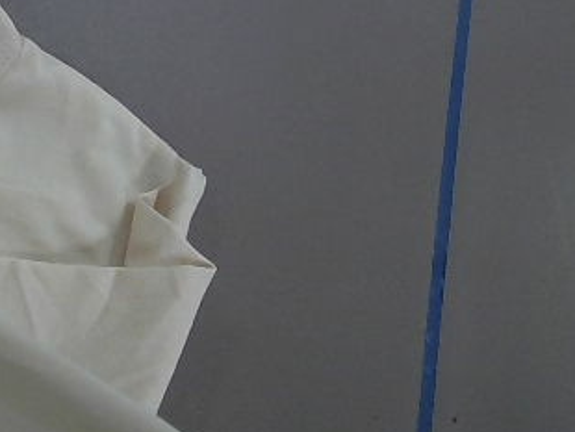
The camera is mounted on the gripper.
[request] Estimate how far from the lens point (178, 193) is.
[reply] Approx. 35.2 cm
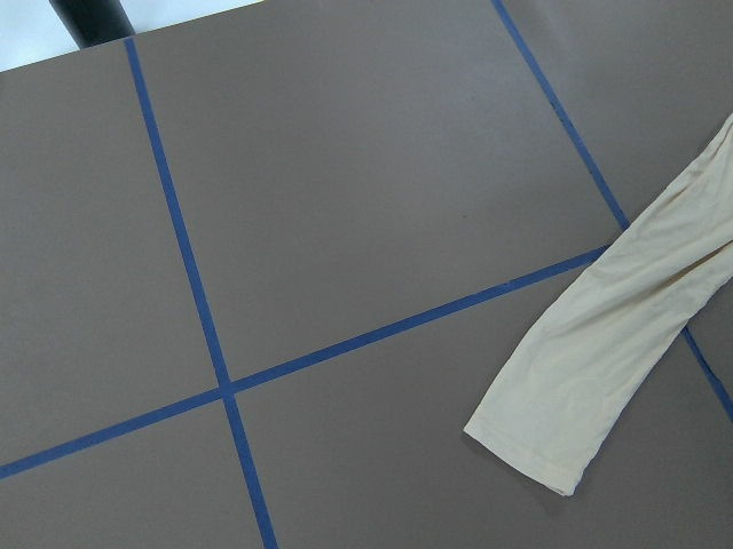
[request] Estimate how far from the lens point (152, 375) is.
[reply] Approx. 45.7 cm
